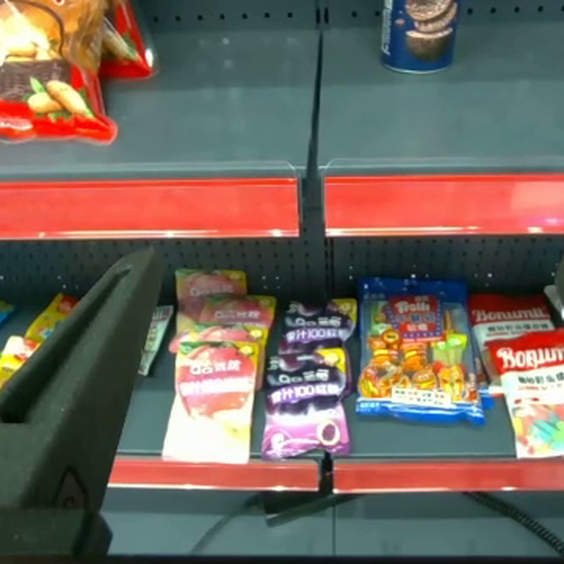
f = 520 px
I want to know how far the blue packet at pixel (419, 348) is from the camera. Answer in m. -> 0.697 m.
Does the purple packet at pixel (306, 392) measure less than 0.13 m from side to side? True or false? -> True.
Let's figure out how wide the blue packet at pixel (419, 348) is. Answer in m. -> 0.152 m.
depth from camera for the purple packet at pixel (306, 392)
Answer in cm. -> 67.4 cm.
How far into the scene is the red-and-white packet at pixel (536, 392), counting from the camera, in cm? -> 65.1 cm.
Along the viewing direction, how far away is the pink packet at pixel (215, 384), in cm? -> 66.8 cm.
